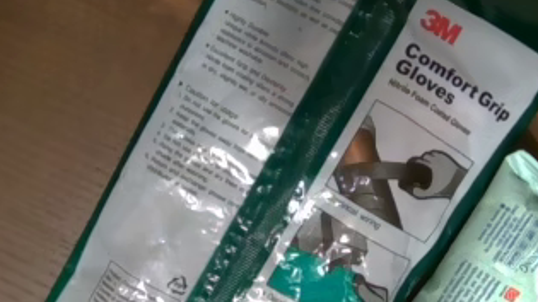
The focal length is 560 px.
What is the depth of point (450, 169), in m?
0.218
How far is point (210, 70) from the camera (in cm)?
22.1
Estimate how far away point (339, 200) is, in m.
0.217
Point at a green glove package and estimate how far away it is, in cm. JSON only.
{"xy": [390, 28], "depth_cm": 21.1}
